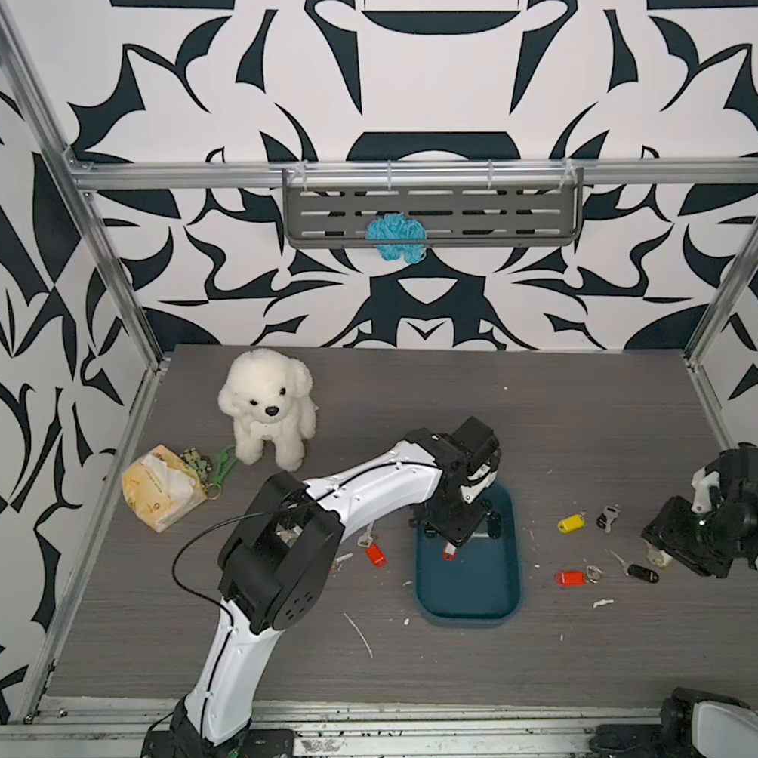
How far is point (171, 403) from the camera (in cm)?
119.5
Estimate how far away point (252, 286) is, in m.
1.138
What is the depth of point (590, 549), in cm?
94.9
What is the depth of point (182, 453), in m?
1.021
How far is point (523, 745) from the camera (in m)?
0.767
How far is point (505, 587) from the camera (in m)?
0.897
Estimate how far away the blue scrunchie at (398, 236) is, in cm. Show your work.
Edge pixels: (368, 236), (428, 236)
Real span ≈ 9.6 cm
Span in pixels = 428 - 368 = 60 px
Focal length ≈ 570 px
Distance = focal length · real span / span in pixels = 570 · 9.6 / 60 = 91.2 cm
